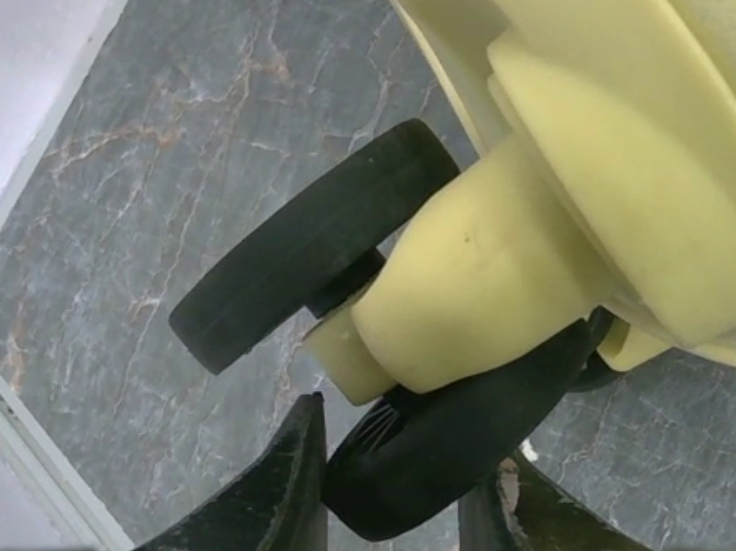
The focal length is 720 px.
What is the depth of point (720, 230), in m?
0.08
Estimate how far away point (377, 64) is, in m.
0.33
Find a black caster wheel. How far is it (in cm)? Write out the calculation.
Location: (307, 260)
Edge pixels: (193, 353), (442, 147)
Size in the image = √((442 - 193)² + (353 - 147)²) = 323 px
Actual size ≈ 4.9 cm
Depth = focal length × actual size / size in the image = 720 × 4.9 / 323 = 10.9 cm
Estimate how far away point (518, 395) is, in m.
0.10
